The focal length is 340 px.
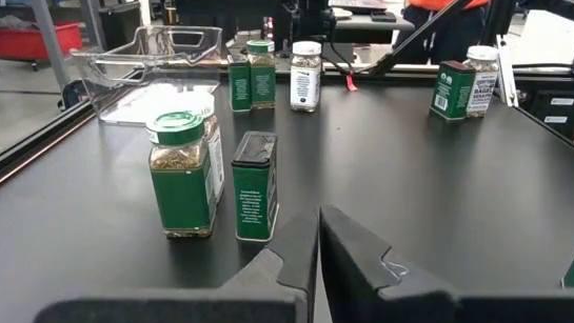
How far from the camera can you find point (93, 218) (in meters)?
0.335

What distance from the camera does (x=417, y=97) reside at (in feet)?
2.097

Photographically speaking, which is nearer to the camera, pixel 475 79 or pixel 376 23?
pixel 475 79

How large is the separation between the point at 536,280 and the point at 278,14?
96.1cm

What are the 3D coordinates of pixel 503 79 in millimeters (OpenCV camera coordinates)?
(406, -154, 631)

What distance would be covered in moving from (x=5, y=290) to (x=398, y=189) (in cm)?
36.7

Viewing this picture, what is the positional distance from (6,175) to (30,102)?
321.7 centimetres

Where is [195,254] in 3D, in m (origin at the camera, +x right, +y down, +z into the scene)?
(-0.079, 0.080, 0.295)

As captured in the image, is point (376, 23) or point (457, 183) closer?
point (457, 183)

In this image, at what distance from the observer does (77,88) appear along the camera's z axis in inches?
23.27

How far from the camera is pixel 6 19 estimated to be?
8.866ft

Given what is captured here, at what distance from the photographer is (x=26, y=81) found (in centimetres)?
341.3

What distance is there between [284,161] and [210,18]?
0.833m

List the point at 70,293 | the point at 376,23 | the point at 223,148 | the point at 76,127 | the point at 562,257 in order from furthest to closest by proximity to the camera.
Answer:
the point at 376,23
the point at 76,127
the point at 223,148
the point at 562,257
the point at 70,293

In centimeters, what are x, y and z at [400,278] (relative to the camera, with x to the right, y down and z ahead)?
(2.0, 2.1, 6.1)

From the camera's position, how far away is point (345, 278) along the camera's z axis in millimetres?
75

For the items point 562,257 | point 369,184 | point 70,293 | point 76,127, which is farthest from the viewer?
point 76,127

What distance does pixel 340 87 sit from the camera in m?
0.682

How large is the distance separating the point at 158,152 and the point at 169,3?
98.3 centimetres

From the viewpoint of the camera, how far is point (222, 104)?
1.954 ft

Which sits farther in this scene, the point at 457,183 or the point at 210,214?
the point at 457,183

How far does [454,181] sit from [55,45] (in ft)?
10.161

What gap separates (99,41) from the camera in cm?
318.7
